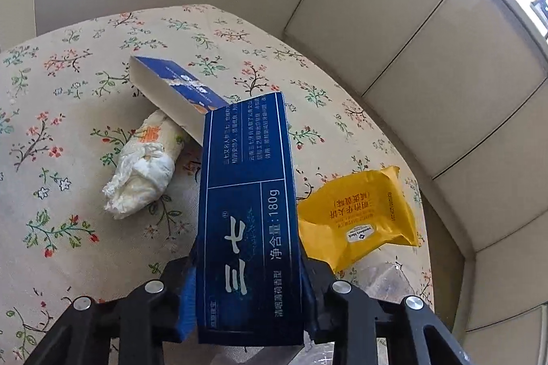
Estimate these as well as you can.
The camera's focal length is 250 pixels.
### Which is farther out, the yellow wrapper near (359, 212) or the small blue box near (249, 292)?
yellow wrapper

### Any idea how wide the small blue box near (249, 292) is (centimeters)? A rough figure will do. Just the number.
4

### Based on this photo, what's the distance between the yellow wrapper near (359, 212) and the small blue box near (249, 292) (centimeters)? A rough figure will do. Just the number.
14

